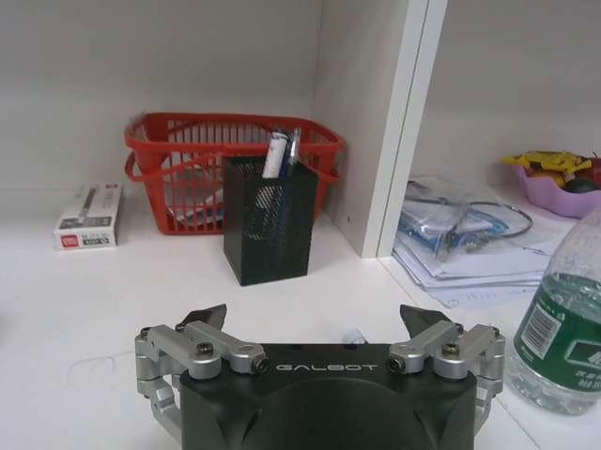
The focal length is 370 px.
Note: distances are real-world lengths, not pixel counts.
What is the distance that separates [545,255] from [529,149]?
0.37m

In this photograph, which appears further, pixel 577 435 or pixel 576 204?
pixel 576 204

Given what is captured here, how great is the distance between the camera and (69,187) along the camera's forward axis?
535 millimetres

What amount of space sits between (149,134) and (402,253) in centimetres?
36.1

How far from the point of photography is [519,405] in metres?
0.26

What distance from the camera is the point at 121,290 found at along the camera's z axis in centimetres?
33.6

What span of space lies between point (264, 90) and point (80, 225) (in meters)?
0.31

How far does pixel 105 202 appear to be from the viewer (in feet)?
1.48

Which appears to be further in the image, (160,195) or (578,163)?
(578,163)

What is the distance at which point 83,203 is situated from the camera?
17.37 inches

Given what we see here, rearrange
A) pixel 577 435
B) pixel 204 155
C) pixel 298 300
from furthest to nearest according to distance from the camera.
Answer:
pixel 204 155 → pixel 298 300 → pixel 577 435

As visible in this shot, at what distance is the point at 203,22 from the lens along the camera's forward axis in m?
0.48

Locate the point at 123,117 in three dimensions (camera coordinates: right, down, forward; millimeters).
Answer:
(-241, -155, 511)

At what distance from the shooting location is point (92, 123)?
1.657 ft

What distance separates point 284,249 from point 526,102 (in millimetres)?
584

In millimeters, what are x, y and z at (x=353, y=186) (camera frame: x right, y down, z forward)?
(68, -50, 435)

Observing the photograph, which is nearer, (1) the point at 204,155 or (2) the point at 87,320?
(2) the point at 87,320

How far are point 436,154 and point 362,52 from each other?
1.075 feet

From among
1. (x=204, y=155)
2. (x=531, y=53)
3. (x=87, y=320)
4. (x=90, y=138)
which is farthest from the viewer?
(x=531, y=53)

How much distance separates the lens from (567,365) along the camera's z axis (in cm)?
23.2

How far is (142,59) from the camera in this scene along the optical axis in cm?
48.6

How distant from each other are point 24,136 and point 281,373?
54.6 centimetres

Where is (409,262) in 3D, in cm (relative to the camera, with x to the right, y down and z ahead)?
(12.6, 3.8, 40.8)
